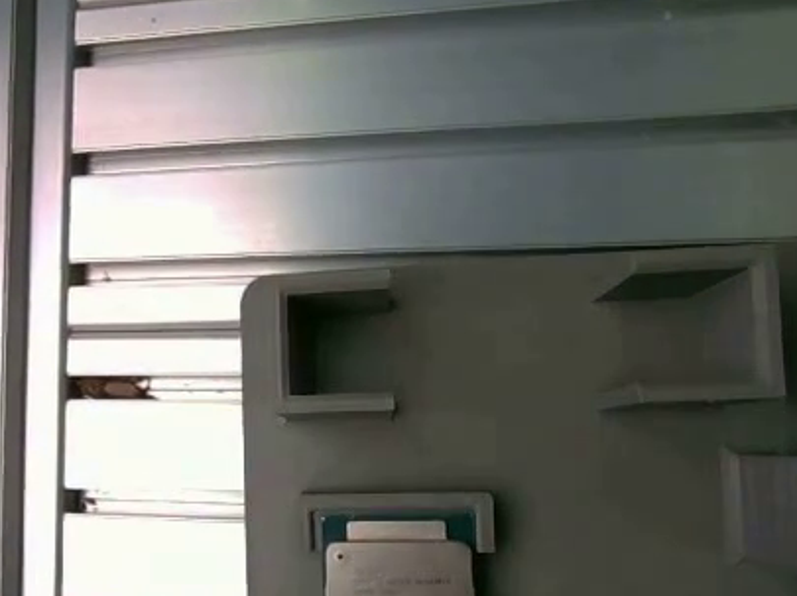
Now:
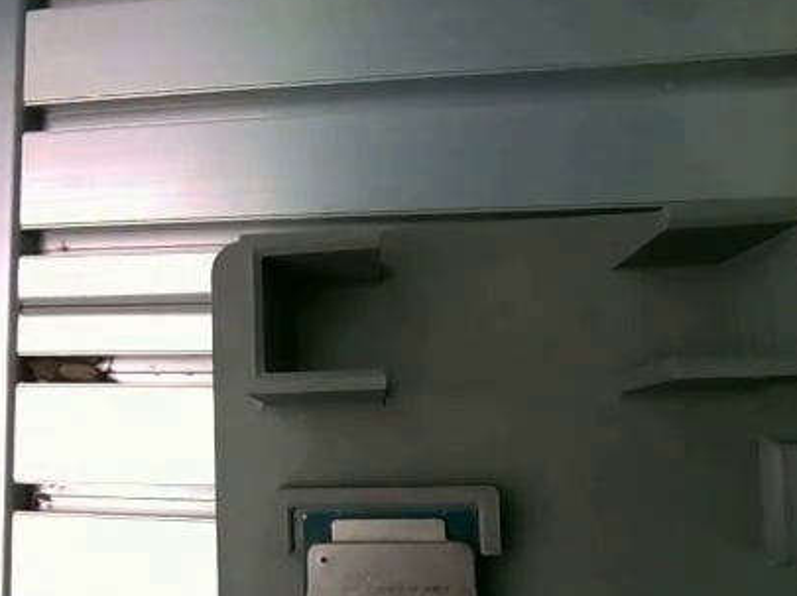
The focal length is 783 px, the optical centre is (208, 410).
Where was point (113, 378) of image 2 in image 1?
[151, 395]
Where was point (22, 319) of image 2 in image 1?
[71, 343]
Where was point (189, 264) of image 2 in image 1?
[220, 294]
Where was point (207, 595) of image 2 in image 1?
[237, 587]
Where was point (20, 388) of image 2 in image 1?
[70, 405]
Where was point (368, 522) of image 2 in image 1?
[379, 523]
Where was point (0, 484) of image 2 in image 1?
[52, 490]
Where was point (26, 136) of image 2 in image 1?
[74, 180]
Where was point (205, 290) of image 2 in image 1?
[234, 318]
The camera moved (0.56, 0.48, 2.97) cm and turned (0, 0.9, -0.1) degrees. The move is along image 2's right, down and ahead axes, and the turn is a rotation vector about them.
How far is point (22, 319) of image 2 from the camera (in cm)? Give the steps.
Match in image 1: (71, 343)
Lens distortion: small
Without the rotation = (71, 343) rotated by (0, -0.9, 0.1) degrees = (58, 343)
Parallax in x = 58 - 22 = 36 px
Pixels from centre = 58 - 208 = -150 px
Depth = (focal length * move right - pixels from centre * move ahead) / parallax = (783 * 0.56 - (-150) * 2.97) / 36 = (438.48 - (-445.5)) / 36 = 883.98 / 36 = 24.6 cm
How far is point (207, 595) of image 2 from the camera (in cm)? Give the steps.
Match in image 1: (237, 587)
Lens distortion: small
Without the rotation = (237, 587) rotated by (0, -0.9, 0.1) degrees = (224, 587)
Parallax in x = 224 - 207 = 17 px
Pixels from centre = 224 - 208 = 16 px
Depth = (focal length * move right - pixels from centre * move ahead) / parallax = (783 * 0.56 - 16 * 2.97) / 17 = (438.48 - 47.52) / 17 = 390.96 / 17 = 23.0 cm
